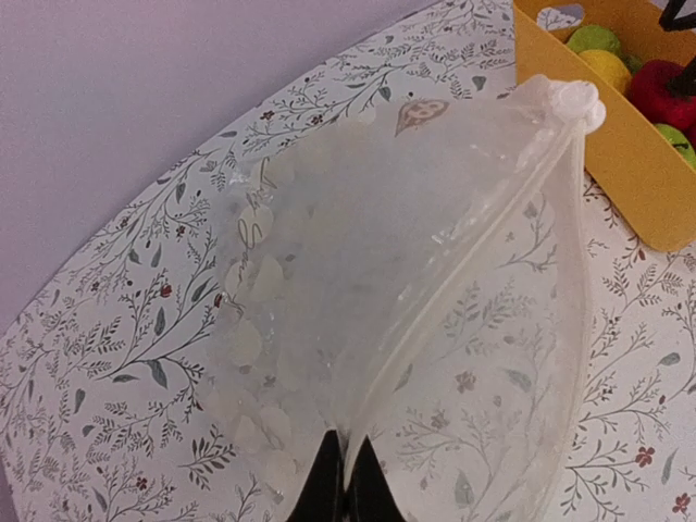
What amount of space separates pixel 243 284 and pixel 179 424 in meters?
0.148

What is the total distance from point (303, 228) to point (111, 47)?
30.6 cm

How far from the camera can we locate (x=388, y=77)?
1.436 feet

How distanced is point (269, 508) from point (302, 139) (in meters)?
0.375

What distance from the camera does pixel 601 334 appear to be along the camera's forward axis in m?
0.248

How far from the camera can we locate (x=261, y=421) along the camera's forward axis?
0.935 feet

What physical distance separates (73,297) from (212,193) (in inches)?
9.50

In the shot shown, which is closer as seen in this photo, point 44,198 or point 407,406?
point 407,406

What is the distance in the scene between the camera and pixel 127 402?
315 millimetres

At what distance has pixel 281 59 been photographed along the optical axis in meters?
0.462

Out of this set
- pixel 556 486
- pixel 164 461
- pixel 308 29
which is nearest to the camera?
pixel 556 486

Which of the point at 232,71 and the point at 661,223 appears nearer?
the point at 661,223

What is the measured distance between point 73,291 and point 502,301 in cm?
50.4

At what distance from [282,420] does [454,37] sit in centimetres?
52.6

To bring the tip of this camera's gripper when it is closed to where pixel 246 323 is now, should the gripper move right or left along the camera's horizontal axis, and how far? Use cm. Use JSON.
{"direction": "left", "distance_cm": 9.0}

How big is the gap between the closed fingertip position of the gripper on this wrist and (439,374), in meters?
0.191

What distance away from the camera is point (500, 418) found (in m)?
0.243

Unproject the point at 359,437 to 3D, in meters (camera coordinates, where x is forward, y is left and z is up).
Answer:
(0.085, -0.004, -0.045)

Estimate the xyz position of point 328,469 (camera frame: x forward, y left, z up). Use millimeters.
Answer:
(72, 3, -47)

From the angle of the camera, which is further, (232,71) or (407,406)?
(232,71)

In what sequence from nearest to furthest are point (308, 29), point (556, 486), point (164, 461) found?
point (556, 486) → point (164, 461) → point (308, 29)

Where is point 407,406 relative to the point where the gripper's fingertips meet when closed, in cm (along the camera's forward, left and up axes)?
(17.1, -4.8, -6.2)

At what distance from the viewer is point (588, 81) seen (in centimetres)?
23.5

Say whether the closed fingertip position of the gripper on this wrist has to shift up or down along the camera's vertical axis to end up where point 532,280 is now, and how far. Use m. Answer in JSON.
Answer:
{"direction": "up", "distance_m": 0.032}

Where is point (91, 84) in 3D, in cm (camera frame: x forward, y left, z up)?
(32.4, 28.8, 19.6)

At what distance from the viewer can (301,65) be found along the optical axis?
1.603 feet

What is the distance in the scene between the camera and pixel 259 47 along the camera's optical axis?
0.430 metres
